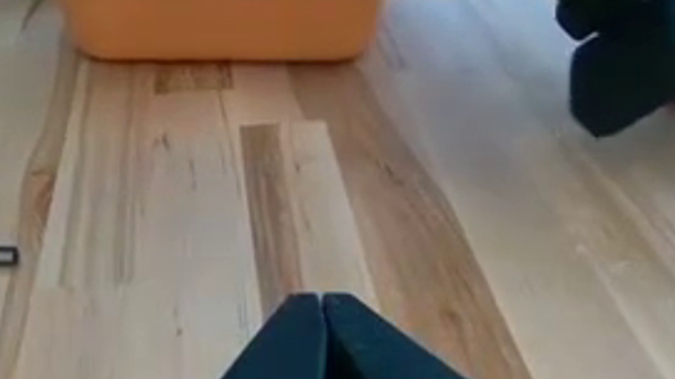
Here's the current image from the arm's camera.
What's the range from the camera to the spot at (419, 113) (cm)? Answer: 43
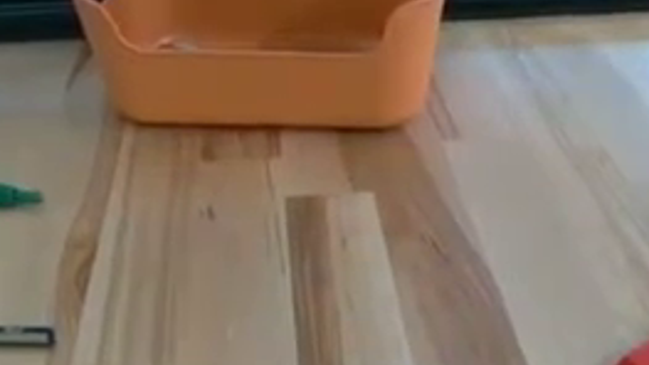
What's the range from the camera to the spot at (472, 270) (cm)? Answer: 35
